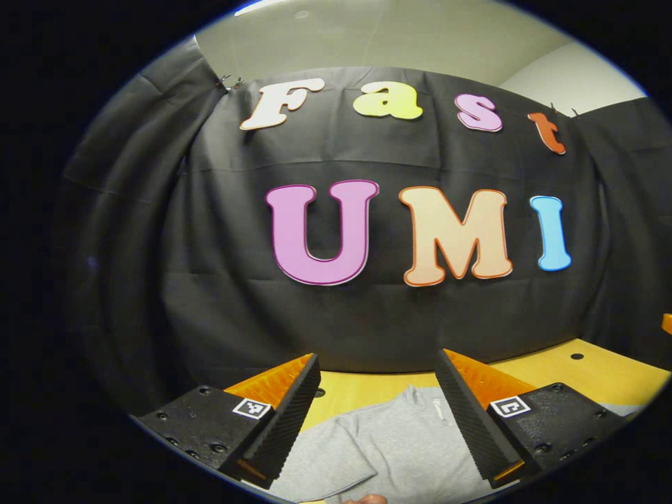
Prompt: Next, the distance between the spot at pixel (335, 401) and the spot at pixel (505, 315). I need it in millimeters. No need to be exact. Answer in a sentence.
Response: As the crow flies, the spot at pixel (335, 401) to the spot at pixel (505, 315) is 548 mm.

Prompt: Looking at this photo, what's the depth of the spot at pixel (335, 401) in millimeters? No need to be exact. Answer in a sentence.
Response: The distance between the camera and the spot at pixel (335, 401) comes out to 443 mm.

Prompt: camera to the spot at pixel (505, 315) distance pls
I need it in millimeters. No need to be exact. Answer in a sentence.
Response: Relative to the camera, the spot at pixel (505, 315) sits at a depth of 492 mm.

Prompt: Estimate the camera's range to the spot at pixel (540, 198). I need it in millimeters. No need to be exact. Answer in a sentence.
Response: The camera is separated from the spot at pixel (540, 198) by 490 mm.

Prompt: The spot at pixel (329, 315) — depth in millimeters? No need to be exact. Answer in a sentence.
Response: The distance between the lens and the spot at pixel (329, 315) is 597 mm.

